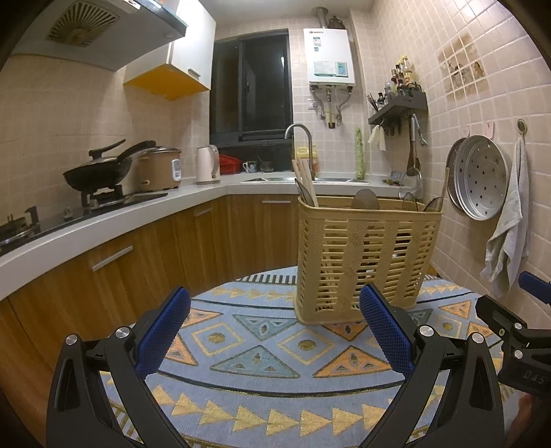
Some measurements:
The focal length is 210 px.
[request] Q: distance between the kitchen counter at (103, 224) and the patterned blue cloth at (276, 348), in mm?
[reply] 436 mm
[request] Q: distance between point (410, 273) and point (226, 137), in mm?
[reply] 1713 mm
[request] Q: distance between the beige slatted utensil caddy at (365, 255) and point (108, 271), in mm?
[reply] 525 mm
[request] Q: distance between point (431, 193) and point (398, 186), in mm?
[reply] 194 mm
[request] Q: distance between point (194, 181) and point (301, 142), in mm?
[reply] 819 mm
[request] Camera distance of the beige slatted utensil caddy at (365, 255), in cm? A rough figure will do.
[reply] 21 cm
